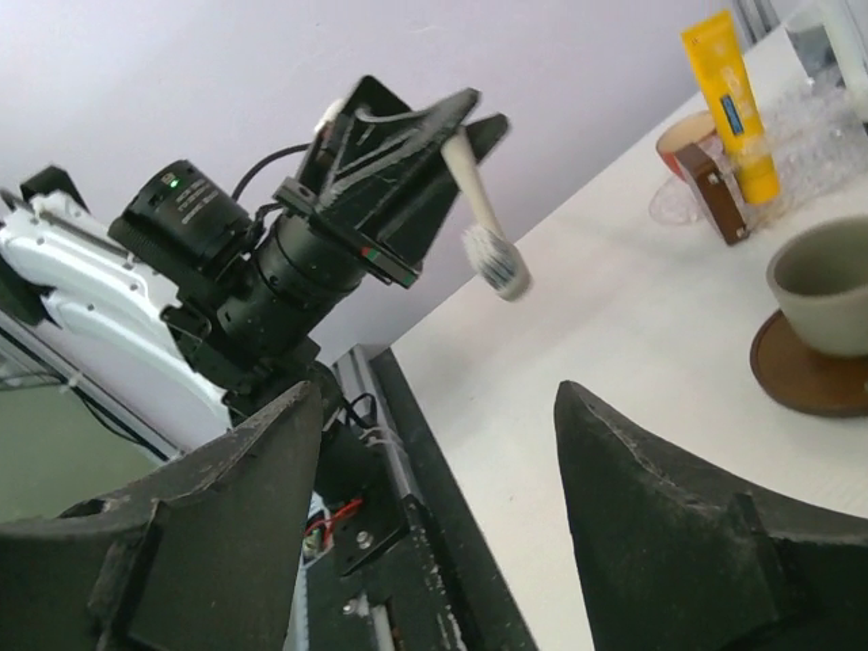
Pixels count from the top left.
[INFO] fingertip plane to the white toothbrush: 3 cm.
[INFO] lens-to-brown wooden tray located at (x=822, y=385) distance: 31 cm.
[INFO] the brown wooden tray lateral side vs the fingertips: Right.
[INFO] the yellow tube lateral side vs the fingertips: Right.
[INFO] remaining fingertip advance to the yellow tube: 36 cm.
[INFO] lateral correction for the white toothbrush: Right.
